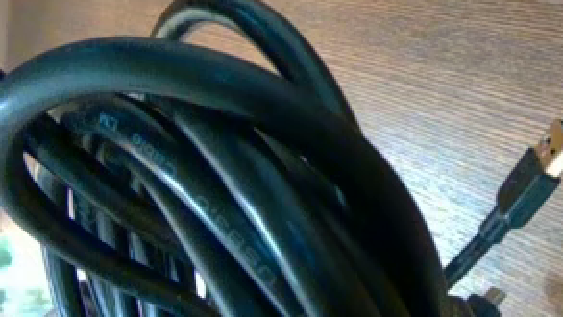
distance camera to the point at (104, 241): 0.12 m
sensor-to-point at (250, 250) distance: 0.08 m
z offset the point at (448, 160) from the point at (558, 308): 0.04 m
